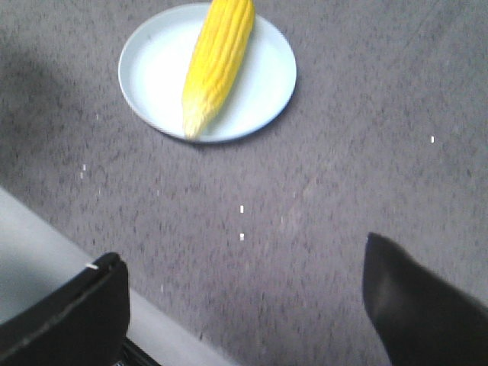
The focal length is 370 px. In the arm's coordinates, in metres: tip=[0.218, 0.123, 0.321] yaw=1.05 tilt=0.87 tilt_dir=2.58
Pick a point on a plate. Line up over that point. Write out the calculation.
Plate: pixel (158, 49)
Spot straight below the gripper: (238, 344)
Error right in the picture ≈ -0.088 m
Error up in the picture ≈ 0.299 m
Picture right, in the arm's axes = (cos(yaw), sin(yaw)) = (cos(1.05), sin(1.05)) = (0.498, 0.867)
Picture up, in the arm's axes = (-sin(yaw), cos(yaw)) = (-0.867, 0.498)
Move = error right × picture right + error up × picture up = -0.088 × (0.498, 0.867) + 0.299 × (-0.867, 0.498) = (-0.303, 0.073) m
Goal = tip + move = (0.218, 0.123) + (-0.303, 0.073) = (-0.085, 0.196) m
Length of the move = √((-0.303)² + 0.073²) = 0.312 m
Lined up already (within 0.02 m)? 0.312 ≥ 0.02, so no
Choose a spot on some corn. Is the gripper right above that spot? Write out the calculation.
Corn: pixel (219, 51)
Spot straight below the gripper: (238, 344)
Error right in the picture ≈ -0.019 m
Error up in the picture ≈ 0.253 m
Picture right, in the arm's axes = (cos(yaw), sin(yaw)) = (cos(1.05), sin(1.05)) = (0.498, 0.867)
Picture up, in the arm's axes = (-sin(yaw), cos(yaw)) = (-0.867, 0.498)
Move = error right × picture right + error up × picture up = -0.019 × (0.498, 0.867) + 0.253 × (-0.867, 0.498) = (-0.229, 0.110) m
Goal = tip + move = (0.218, 0.123) + (-0.229, 0.110) = (-0.011, 0.233) m
Length of the move = √((-0.229)² + 0.110²) = 0.254 m
Lined up (within 0.02 m)? 0.254 ≥ 0.02, so no
